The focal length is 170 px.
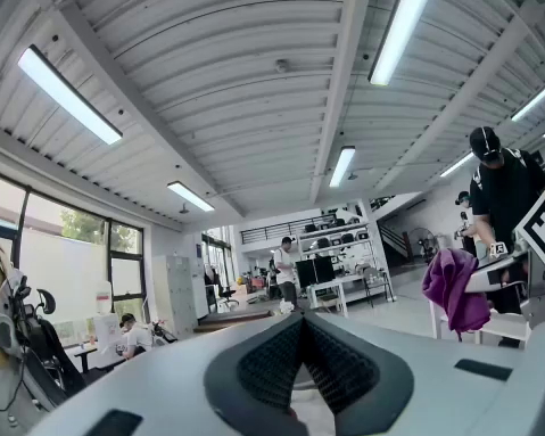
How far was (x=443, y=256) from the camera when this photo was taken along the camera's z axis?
178 mm

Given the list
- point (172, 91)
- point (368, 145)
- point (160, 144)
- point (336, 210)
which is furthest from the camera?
point (336, 210)

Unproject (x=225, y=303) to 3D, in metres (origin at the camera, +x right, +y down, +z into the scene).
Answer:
(-1.664, 2.895, 5.528)

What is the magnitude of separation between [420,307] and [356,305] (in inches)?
60.11

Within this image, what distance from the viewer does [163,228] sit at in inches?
171.14

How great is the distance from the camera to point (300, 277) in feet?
9.639

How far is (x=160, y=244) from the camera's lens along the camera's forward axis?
4.137 metres

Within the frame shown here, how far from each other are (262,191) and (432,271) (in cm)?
390.3

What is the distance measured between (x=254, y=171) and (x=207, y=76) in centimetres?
186.3

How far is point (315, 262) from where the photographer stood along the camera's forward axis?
3.164 meters

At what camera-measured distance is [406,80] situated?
138.9 centimetres

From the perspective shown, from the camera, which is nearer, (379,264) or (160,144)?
(160,144)

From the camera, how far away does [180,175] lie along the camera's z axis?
2.860 m

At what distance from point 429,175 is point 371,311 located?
4.537 metres

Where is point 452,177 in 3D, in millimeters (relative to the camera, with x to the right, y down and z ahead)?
(5688, -1443, 3702)

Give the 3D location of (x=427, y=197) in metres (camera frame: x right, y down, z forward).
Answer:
(5.497, -0.823, 4.694)

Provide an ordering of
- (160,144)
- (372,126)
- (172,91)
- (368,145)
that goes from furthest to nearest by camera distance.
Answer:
1. (368,145)
2. (372,126)
3. (160,144)
4. (172,91)

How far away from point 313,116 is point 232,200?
8.770ft

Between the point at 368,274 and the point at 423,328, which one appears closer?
the point at 423,328

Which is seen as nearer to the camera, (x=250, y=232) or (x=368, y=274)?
(x=368, y=274)

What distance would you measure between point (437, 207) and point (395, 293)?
3.606 metres

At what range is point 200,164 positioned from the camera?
106.29 inches

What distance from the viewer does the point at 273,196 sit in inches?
171.21
